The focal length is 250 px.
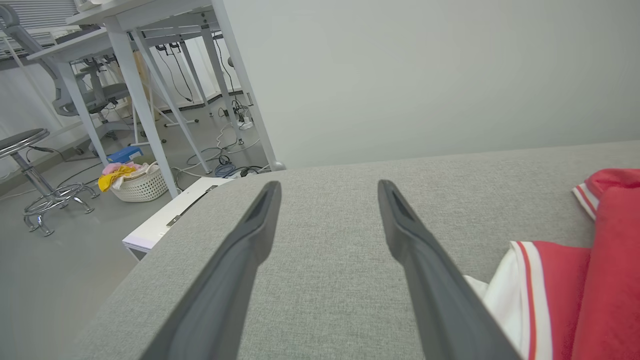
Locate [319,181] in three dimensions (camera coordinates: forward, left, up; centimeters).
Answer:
(38.1, 0.0, -1.5)

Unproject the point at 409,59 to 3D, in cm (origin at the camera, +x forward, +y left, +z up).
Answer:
(50.9, -19.1, 23.8)

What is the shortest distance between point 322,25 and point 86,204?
5.131 ft

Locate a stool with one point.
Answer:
(34, 175)

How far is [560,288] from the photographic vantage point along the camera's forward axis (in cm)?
17.1

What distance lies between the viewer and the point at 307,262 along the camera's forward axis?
0.818 ft

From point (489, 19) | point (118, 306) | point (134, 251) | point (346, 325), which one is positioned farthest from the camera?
point (134, 251)

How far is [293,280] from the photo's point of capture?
235 mm

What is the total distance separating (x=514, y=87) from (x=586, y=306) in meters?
0.50

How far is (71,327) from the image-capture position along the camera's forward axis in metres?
0.69

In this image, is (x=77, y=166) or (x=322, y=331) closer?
(x=322, y=331)

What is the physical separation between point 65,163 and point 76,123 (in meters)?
0.45

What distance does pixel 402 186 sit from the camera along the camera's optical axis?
0.32 m

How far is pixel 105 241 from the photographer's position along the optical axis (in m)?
1.01

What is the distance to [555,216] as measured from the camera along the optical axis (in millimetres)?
229

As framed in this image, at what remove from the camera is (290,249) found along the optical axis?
0.885 ft

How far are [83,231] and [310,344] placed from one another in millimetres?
1473

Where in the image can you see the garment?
(599, 280)

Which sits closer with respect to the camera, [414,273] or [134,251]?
[414,273]
